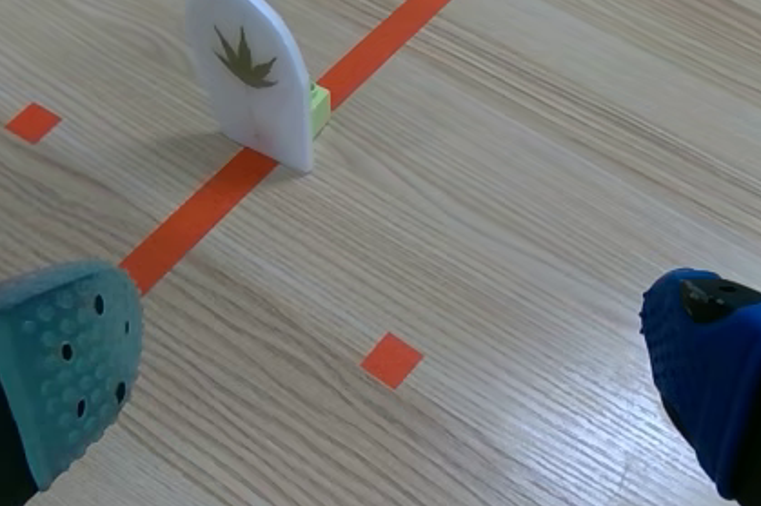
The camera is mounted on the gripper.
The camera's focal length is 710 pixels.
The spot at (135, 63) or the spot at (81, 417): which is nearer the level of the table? spot at (135, 63)
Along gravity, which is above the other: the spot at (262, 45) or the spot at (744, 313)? spot at (744, 313)
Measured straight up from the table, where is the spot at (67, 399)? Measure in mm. 189
